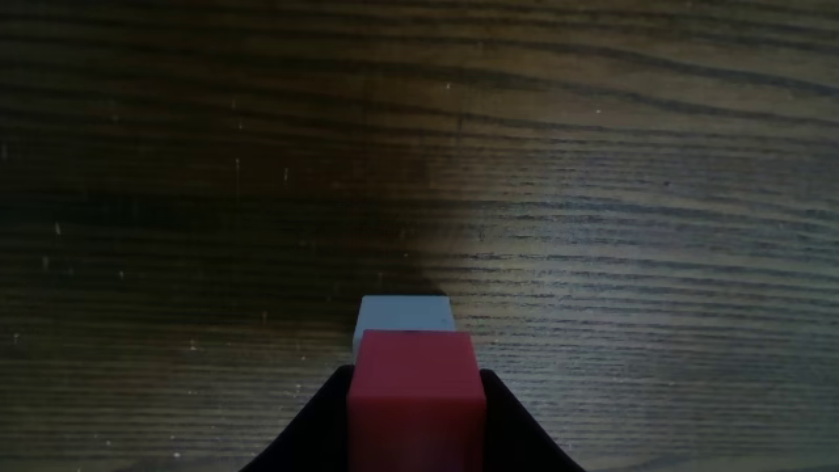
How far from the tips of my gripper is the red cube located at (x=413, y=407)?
2.3 cm
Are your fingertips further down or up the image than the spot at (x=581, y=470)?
up
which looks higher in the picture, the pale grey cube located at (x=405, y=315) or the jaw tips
the pale grey cube located at (x=405, y=315)
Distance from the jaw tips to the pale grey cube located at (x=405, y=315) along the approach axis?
2.3 cm
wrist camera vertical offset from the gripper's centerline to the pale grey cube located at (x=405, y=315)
up by 0.5 cm
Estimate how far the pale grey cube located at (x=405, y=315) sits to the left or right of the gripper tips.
left by 0.3 cm
